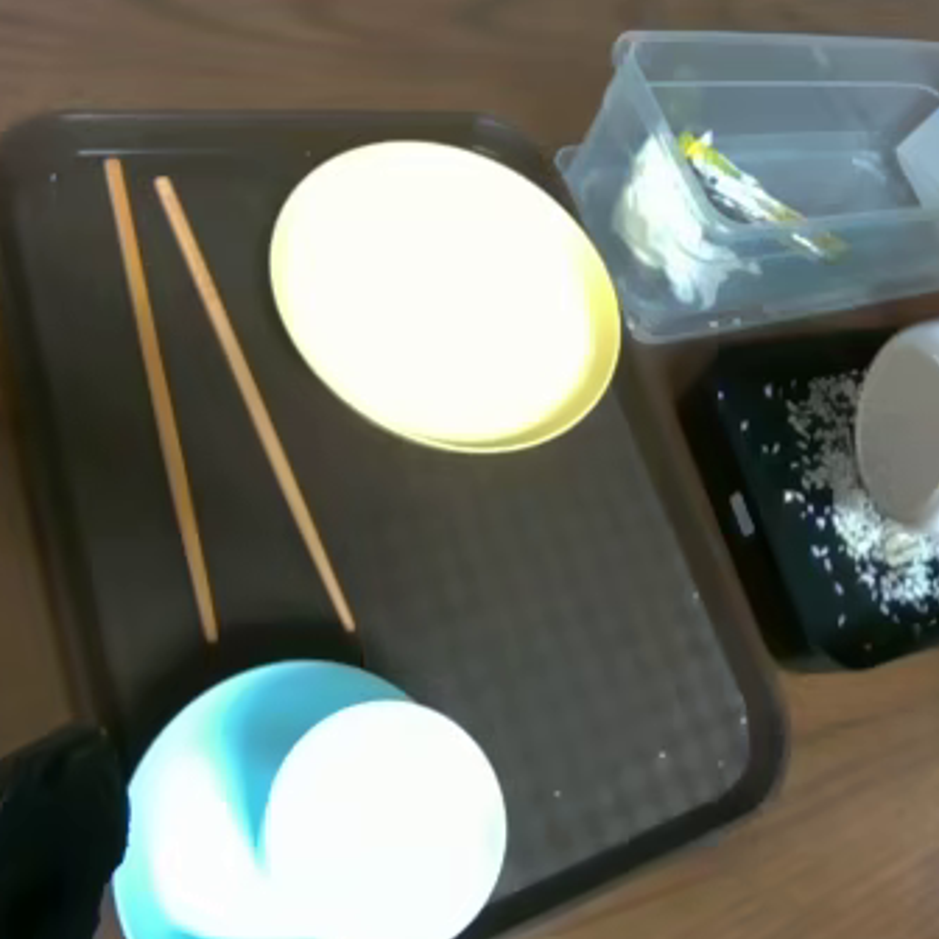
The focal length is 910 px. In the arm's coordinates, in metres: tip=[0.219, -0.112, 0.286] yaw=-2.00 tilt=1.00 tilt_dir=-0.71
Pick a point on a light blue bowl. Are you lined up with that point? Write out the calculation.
Light blue bowl: at (188, 884)
Spot straight below the gripper: (253, 875)
Error right in the image ≈ -0.014 m
Error up in the image ≈ -0.001 m
Image right, in the arm's axes = (cos(yaw), sin(yaw)) = (cos(-2.00), sin(-2.00)) = (-0.416, -0.909)
Image up, in the arm's axes = (-sin(yaw), cos(yaw)) = (0.909, -0.416)
Move = error right * image right + error up * image up = -0.014 * (-0.416, -0.909) + (-0.001) * (0.909, -0.416) = (0.005, 0.013) m
Goal = tip + move = (0.219, -0.112) + (0.005, 0.013) = (0.224, -0.099) m
Length of the move = sqrt(0.005^2 + 0.013^2) = 0.014 m
Lined up (within 0.02 m)? 0.014 < 0.02, so yes
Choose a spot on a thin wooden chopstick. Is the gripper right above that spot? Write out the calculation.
Thin wooden chopstick: at (163, 185)
Spot straight below the gripper: (253, 875)
Error right in the image ≈ -0.083 m
Error up in the image ≈ 0.305 m
Image right, in the arm's axes = (cos(yaw), sin(yaw)) = (cos(-2.00), sin(-2.00)) = (-0.416, -0.909)
Image up, in the arm's axes = (-sin(yaw), cos(yaw)) = (0.909, -0.416)
Move = error right * image right + error up * image up = -0.083 * (-0.416, -0.909) + 0.305 * (0.909, -0.416) = (0.312, -0.051) m
Goal = tip + move = (0.219, -0.112) + (0.312, -0.051) = (0.531, -0.163) m
Length of the move = sqrt(0.312^2 + (-0.051)^2) = 0.316 m
Lined up (within 0.02 m)? 0.316 >= 0.02, so no
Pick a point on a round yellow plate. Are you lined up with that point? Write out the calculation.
Round yellow plate: at (442, 289)
Spot straight below the gripper: (253, 875)
Error right in the image ≈ 0.060 m
Error up in the image ≈ 0.286 m
Image right, in the arm's axes = (cos(yaw), sin(yaw)) = (cos(-2.00), sin(-2.00)) = (-0.416, -0.909)
Image up, in the arm's axes = (-sin(yaw), cos(yaw)) = (0.909, -0.416)
Move = error right * image right + error up * image up = 0.060 * (-0.416, -0.909) + 0.286 * (0.909, -0.416) = (0.235, -0.174) m
Goal = tip + move = (0.219, -0.112) + (0.235, -0.174) = (0.454, -0.286) m
Length of the move = sqrt(0.235^2 + (-0.174)^2) = 0.292 m
Lined up (within 0.02 m)? 0.292 >= 0.02, so no
